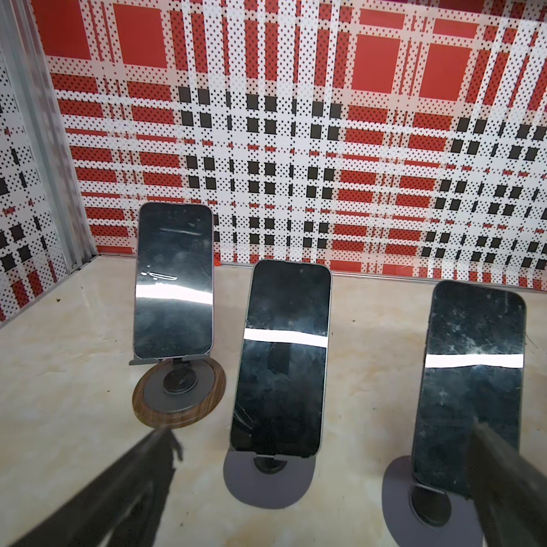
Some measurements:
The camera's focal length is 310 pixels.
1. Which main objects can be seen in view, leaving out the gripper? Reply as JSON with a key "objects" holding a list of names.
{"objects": ["phone", "phone", "phone", "phone stand", "phone stand", "phone stand"]}
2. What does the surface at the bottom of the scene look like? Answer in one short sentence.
It is a glossy, cream-coloured surface with a marbled look.
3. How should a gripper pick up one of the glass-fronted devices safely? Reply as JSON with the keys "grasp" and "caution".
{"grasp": "hold it by its two long side edges", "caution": "use gentle force and avoid pressing on or scratching the glass"}
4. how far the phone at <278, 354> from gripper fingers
160 millimetres.
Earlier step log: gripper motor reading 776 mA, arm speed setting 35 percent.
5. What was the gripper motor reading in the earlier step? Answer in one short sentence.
The gripper motor reading was 776 mA.
